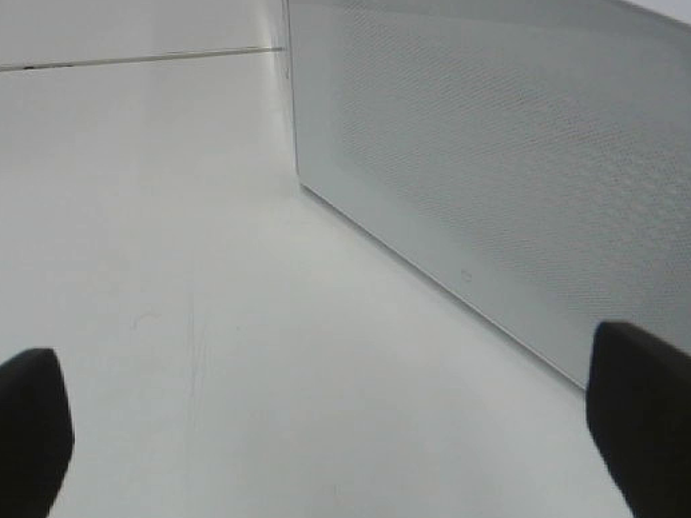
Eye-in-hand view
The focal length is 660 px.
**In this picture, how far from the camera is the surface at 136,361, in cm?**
44.3 cm.

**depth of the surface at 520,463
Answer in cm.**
39.8 cm.

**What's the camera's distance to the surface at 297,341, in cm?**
45.4 cm.

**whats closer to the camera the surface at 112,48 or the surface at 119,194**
The surface at 119,194.

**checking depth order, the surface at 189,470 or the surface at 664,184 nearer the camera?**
The surface at 664,184.

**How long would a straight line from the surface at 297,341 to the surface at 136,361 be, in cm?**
10.7 cm.

